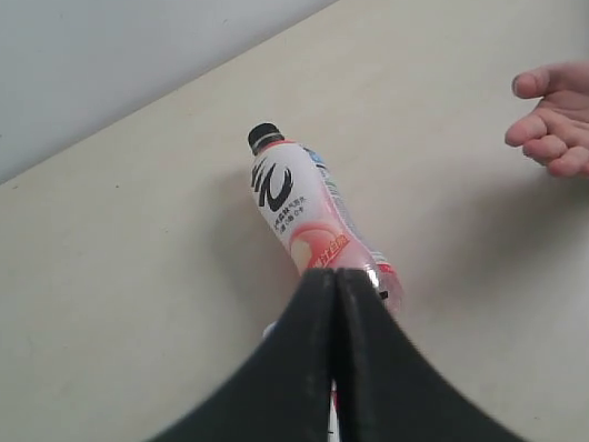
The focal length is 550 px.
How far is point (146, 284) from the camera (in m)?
0.445
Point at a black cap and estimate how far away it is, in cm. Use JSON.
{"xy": [265, 134], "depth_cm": 49.7}
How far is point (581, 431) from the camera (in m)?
0.371
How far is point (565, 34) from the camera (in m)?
0.656
